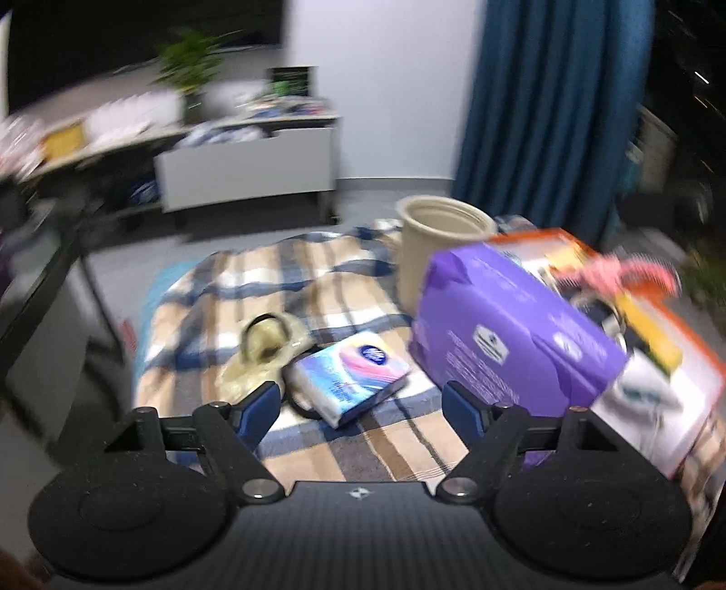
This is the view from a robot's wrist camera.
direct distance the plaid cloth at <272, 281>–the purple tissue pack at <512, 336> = 0.259 metres
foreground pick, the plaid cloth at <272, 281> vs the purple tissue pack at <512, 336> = The purple tissue pack
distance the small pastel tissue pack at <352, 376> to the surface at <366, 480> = 0.073 metres
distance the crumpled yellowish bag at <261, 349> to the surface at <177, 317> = 0.115 metres
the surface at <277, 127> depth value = 1.027 metres
